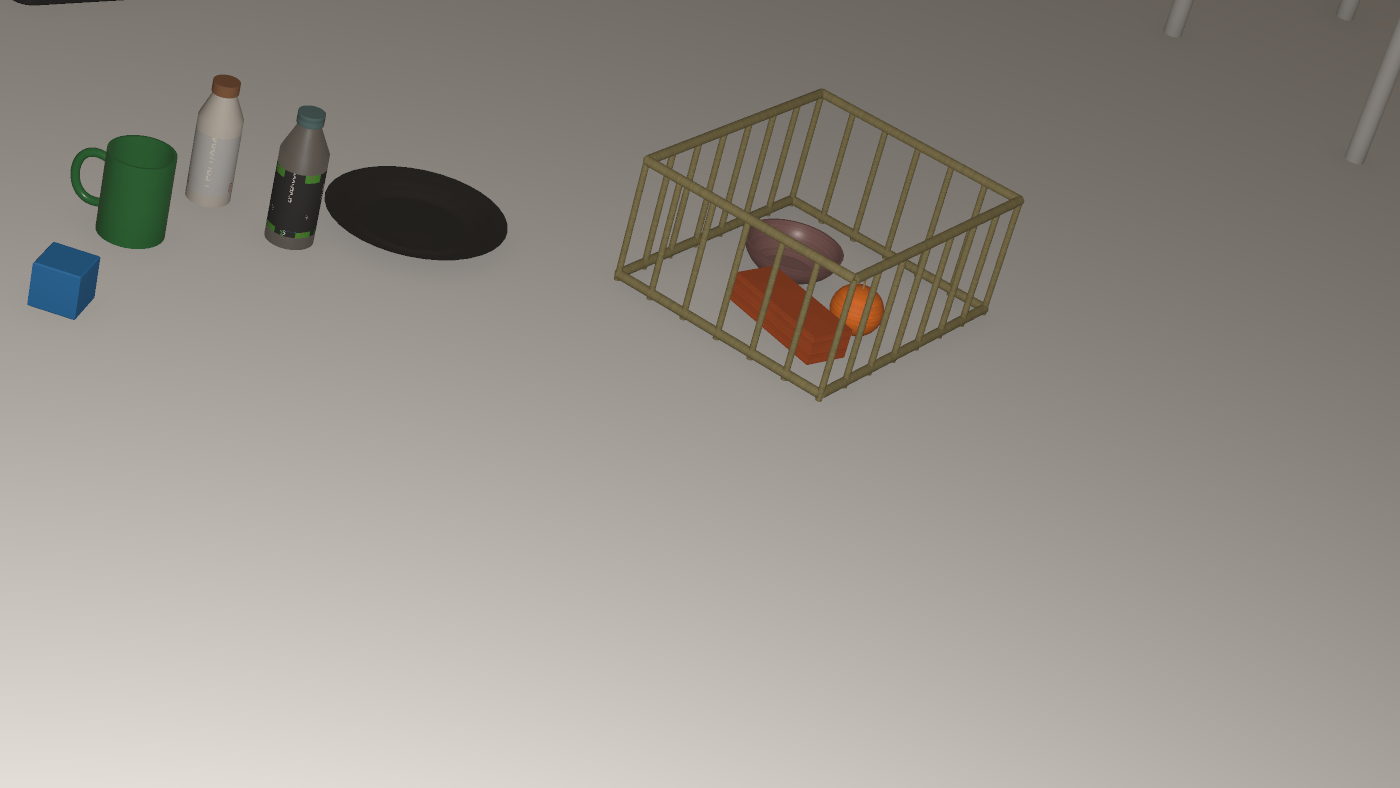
**Question:** between the point at (860, 201) and the point at (1000, 602) which is further from camera
Use a full sentence.
**Answer:** Between the point at (860, 201) and the point at (1000, 602), the more distant from the lens is the point at (860, 201).

**Question:** between the block at pixel (63, 280) and the bowl at pixel (791, 260) which is further from camera
Use a full sentence.
**Answer:** Between the block at pixel (63, 280) and the bowl at pixel (791, 260), the more distant from the lens is the bowl.

**Question:** between the point at (38, 300) and the point at (380, 58) which is further from camera
Use a full sentence.
**Answer:** Between the point at (38, 300) and the point at (380, 58), the more distant from the lens is the point at (380, 58).

**Question:** how far away is the bottle at pixel (299, 182) from the camera in this shot
Use a full sentence.
**Answer:** In this image, the depth of the bottle at pixel (299, 182) is roughly 10 feet.

**Question:** What depth would a depth sensor at the camera report for the point at (280, 243)? Use a full sentence.
**Answer:** From the viewpoint of this photo, the point at (280, 243) is 10 feet away.

